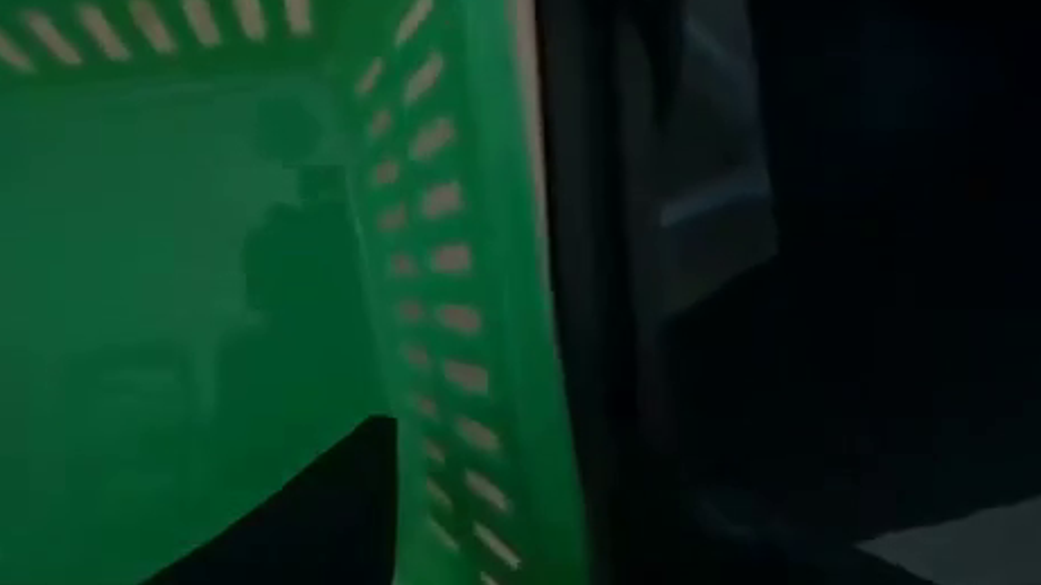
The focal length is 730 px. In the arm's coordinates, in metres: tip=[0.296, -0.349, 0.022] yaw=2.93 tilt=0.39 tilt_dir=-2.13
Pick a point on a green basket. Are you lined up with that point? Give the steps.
Green basket: pixel (123, 202)
Going straight down, the gripper lands at: (461, 427)
Offset right in the image: about -0.063 m
Offset up in the image: about 0.042 m
Image right, in the arm's axes = (cos(yaw), sin(yaw)) = (cos(2.93), sin(2.93)) = (-0.978, 0.210)
Image up, in the arm's axes = (-sin(yaw), cos(yaw)) = (-0.210, -0.978)
Move = offset right * image right + offset up * image up = -0.063 * (-0.978, 0.210) + 0.042 * (-0.210, -0.978) = (0.053, -0.054) m
New position = tip + move = (0.296, -0.349) + (0.053, -0.054) = (0.349, -0.403) m
Length of the move = sqrt(0.053^2 + (-0.054)^2) = 0.076 m
Lined up (within 0.02 m)? 0.076 >= 0.02, so no
